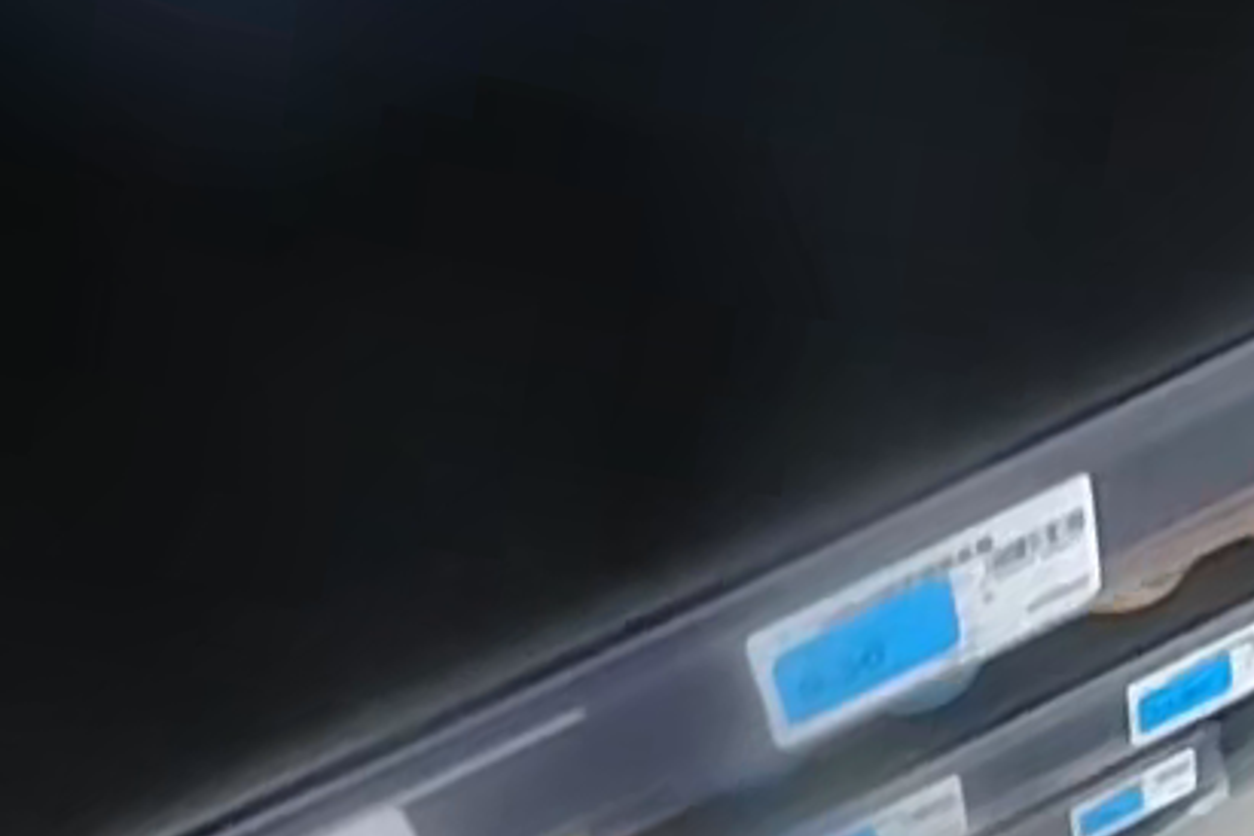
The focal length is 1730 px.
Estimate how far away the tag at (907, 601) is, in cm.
36.4
